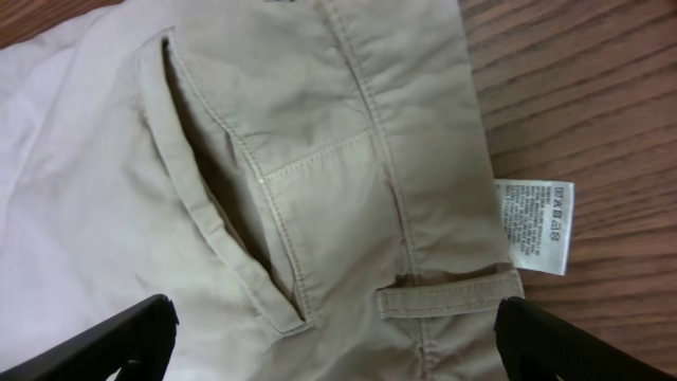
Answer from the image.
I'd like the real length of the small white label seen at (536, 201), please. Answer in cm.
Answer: About 4.2 cm
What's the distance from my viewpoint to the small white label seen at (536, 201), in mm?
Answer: About 158 mm
